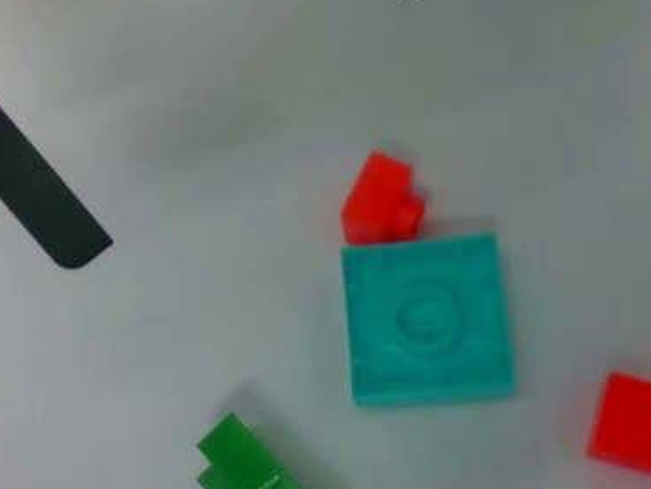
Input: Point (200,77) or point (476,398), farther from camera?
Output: I think point (200,77).
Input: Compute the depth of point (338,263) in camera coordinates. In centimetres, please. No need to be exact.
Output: Roughly 22 cm.
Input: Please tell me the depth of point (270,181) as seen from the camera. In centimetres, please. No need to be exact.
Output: About 23 cm.
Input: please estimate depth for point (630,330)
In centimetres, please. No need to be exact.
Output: That's 21 cm.
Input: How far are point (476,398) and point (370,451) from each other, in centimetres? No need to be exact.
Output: It's about 2 cm.
